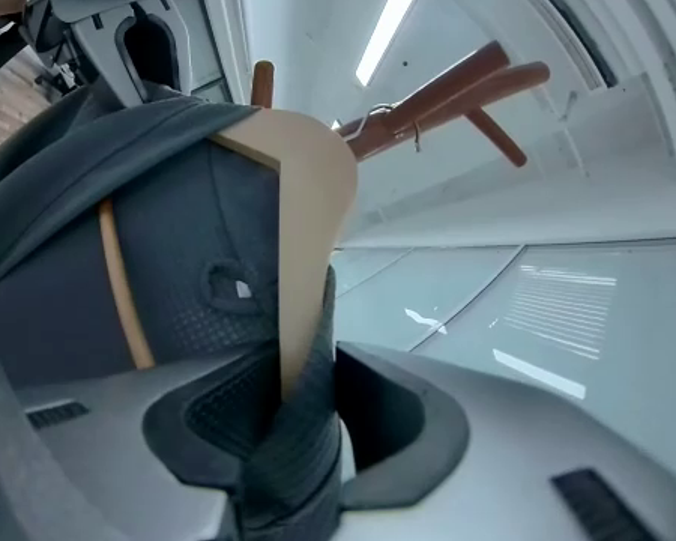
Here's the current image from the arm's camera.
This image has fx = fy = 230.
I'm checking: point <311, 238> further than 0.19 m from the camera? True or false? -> False
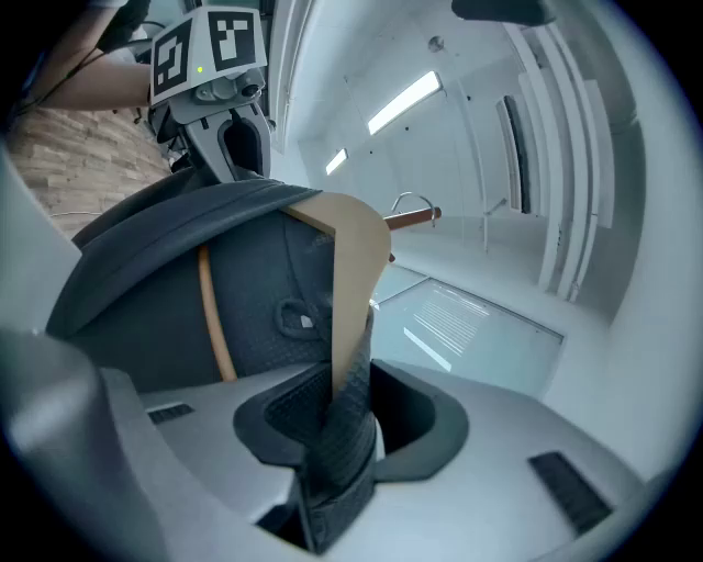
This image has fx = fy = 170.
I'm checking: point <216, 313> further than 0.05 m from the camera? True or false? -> True
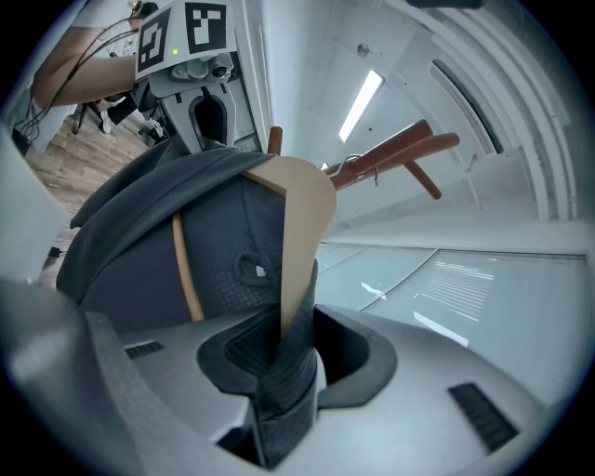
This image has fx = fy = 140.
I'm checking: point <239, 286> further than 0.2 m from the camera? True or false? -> False
